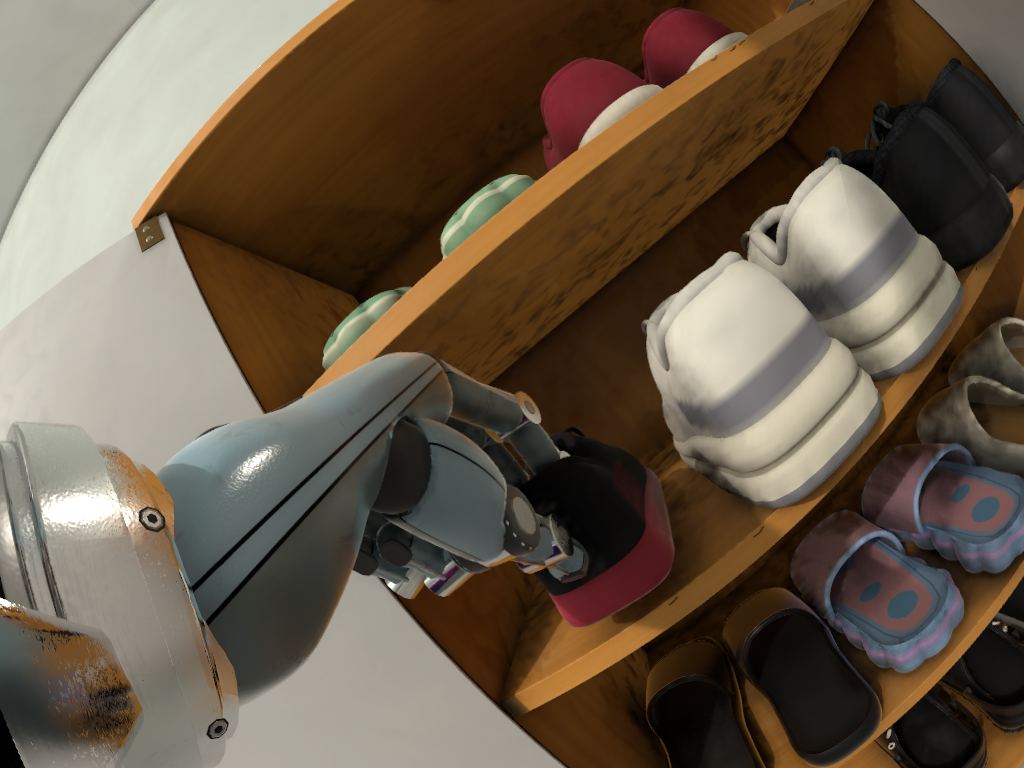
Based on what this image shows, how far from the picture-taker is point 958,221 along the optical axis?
6.51 inches

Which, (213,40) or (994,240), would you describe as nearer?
(994,240)

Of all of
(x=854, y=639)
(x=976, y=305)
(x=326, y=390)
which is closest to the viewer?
(x=326, y=390)

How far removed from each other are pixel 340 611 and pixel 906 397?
32.2cm

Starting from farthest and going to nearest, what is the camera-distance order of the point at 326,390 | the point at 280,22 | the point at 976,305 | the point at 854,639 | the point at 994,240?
the point at 280,22, the point at 976,305, the point at 854,639, the point at 994,240, the point at 326,390

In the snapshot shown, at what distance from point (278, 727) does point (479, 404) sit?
0.658 feet

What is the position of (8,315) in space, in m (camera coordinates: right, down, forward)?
(-1.807, -0.246, 0.855)

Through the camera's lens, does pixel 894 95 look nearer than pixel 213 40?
Yes

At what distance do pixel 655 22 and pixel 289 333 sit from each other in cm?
37.5

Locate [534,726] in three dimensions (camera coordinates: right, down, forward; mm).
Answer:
(13, 205, 214)

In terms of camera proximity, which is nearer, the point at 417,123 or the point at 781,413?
the point at 781,413

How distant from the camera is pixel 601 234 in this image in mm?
322

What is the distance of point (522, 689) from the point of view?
0.688ft

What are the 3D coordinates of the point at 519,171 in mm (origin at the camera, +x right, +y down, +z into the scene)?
(10, -273, 533)

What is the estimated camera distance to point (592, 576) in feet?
0.601

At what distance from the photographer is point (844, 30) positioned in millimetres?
235

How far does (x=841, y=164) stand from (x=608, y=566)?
251mm

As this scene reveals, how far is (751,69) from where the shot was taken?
0.691 ft

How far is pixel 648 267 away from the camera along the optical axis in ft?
1.655

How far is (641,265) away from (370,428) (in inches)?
18.70

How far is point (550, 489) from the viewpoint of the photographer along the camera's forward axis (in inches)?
7.42

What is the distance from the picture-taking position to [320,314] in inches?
16.44

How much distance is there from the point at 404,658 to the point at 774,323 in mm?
244
